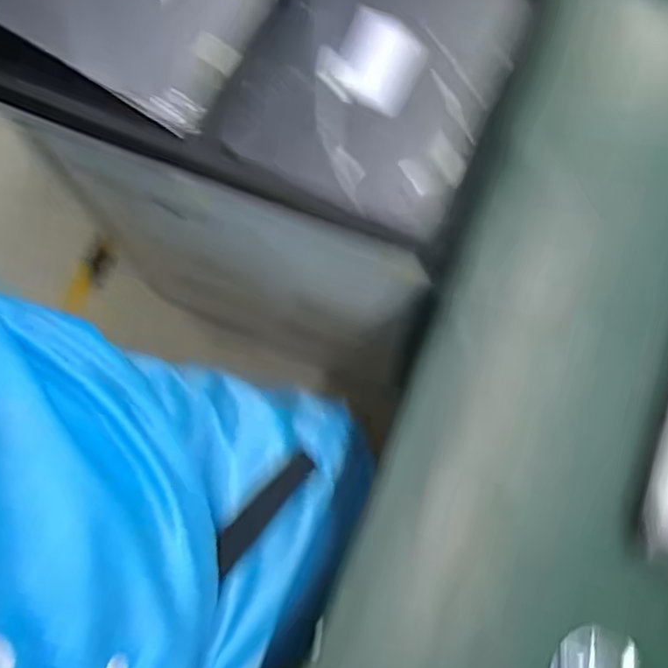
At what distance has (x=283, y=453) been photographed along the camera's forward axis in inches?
20.76

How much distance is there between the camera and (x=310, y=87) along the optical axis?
1.781 ft

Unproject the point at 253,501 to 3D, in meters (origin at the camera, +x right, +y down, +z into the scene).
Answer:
(-0.061, 0.132, 0.505)

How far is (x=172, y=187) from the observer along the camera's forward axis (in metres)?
0.59

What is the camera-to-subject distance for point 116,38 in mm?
533

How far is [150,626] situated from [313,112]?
1.309 feet

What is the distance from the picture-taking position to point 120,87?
52.7cm

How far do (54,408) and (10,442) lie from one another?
0.144 ft

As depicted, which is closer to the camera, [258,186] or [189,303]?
[258,186]

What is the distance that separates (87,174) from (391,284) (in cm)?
34.4

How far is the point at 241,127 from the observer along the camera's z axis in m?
0.54

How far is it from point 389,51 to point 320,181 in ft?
0.41

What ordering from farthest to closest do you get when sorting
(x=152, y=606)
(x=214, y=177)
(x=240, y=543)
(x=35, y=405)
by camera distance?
1. (x=214, y=177)
2. (x=240, y=543)
3. (x=152, y=606)
4. (x=35, y=405)

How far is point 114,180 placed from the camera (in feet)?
2.16

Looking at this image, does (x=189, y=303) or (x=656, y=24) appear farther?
(x=189, y=303)

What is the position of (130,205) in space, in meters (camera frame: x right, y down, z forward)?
(-0.211, -0.134, 0.708)

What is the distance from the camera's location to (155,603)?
39.5cm

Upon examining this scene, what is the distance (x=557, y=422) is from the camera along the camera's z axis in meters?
0.37

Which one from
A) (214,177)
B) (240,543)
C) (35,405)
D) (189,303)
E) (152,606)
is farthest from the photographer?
(189,303)

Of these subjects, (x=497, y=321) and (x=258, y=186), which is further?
(x=258, y=186)

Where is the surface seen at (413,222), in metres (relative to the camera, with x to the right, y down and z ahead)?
(0.065, -0.088, 0.515)

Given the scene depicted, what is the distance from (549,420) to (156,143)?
1.203 feet

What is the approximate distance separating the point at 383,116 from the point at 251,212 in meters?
0.14
